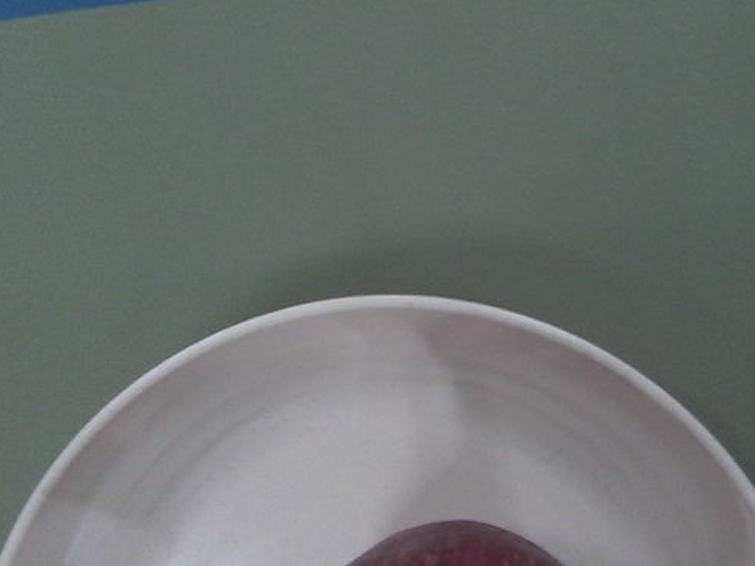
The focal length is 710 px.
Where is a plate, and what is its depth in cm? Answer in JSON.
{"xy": [318, 429], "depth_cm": 19.1}
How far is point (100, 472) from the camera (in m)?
0.179
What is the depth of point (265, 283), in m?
0.199
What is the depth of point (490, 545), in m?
0.152
